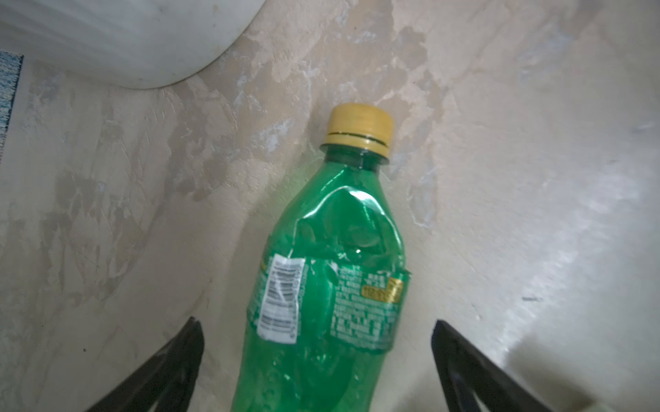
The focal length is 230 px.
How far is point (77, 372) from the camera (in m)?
0.191
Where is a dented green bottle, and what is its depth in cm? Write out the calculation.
Pixel: (328, 285)
Endpoints: (264, 248), (408, 287)
Span in pixels = √((408 − 264)² + (287 − 248)²) = 149 px
Real span ≈ 6.2 cm
Depth = focal length × real span / span in pixels = 230 × 6.2 / 149 = 9.6 cm
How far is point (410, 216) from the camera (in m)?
0.117
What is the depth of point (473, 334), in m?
0.112
